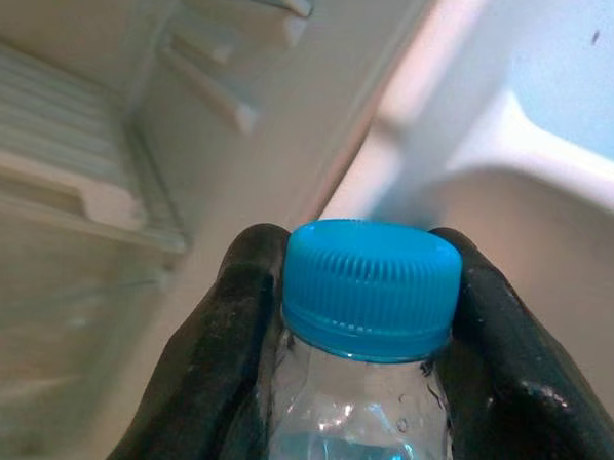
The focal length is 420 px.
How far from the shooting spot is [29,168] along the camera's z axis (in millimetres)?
217

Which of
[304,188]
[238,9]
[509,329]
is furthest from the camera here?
[238,9]

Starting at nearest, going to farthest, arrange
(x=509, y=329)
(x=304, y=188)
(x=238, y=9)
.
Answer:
(x=509, y=329) < (x=304, y=188) < (x=238, y=9)

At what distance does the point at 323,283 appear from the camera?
0.218 feet

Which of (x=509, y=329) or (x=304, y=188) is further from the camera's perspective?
(x=304, y=188)

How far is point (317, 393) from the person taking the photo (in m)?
0.072

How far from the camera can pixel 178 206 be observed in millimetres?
280

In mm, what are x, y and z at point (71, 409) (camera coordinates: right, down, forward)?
(-180, 137, 314)

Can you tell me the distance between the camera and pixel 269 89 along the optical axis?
0.231m

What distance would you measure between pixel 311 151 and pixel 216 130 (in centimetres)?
10.1

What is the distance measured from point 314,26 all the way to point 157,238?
164mm

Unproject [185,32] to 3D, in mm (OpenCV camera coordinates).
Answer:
(-102, -165, 337)

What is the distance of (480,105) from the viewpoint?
8.4 cm

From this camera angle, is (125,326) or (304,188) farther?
(125,326)

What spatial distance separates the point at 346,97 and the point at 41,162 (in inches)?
6.60

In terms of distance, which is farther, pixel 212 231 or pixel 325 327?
pixel 212 231

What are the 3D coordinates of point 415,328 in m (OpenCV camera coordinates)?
(0.017, 0.016, 0.065)

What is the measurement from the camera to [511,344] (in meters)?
0.061

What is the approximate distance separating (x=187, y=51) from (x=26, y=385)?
0.282 meters

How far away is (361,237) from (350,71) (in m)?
0.129

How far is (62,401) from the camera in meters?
0.315

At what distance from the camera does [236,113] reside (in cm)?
25.3
